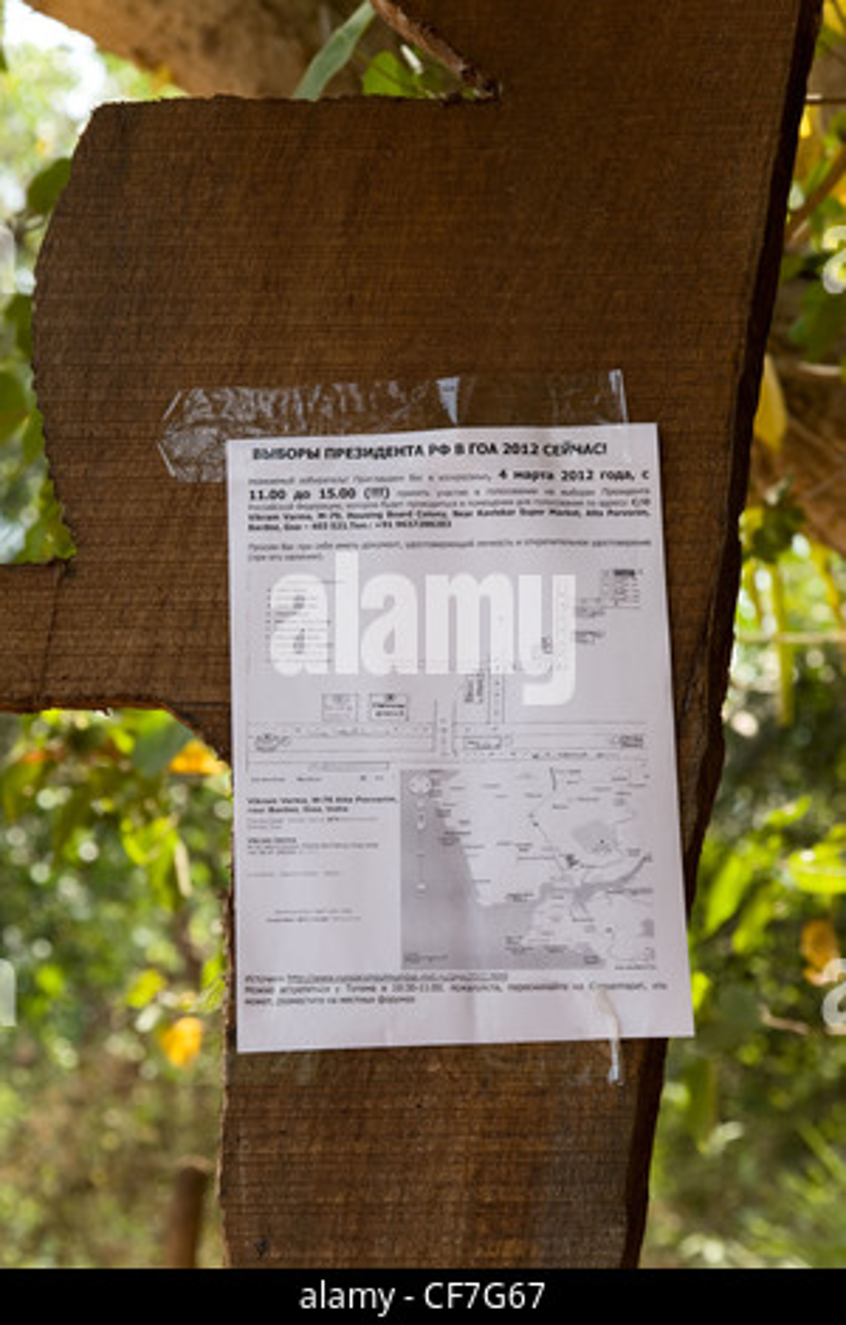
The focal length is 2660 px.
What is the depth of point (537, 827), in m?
1.279
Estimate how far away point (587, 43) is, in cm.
132.1
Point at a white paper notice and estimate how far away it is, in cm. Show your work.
Pixel: (455, 742)
Endpoints: (444, 432), (466, 1041)
Size in the image = √((466 - 444)² + (1041 - 432)²) = 609 px
Actual size ≈ 29.4 cm
Distance from the camera = focal length × actual size / size in the image = 2660 × 29.4 / 609 = 128.4 cm
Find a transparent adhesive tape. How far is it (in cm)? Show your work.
Pixel: (376, 410)
Endpoints: (167, 427), (624, 393)
Size in the image = √((624 - 167)² + (427 - 393)²) = 458 px
Actual size ≈ 22.4 cm
Distance from the camera = focal length × actual size / size in the image = 2660 × 22.4 / 458 = 130.1 cm
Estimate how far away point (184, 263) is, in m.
1.310
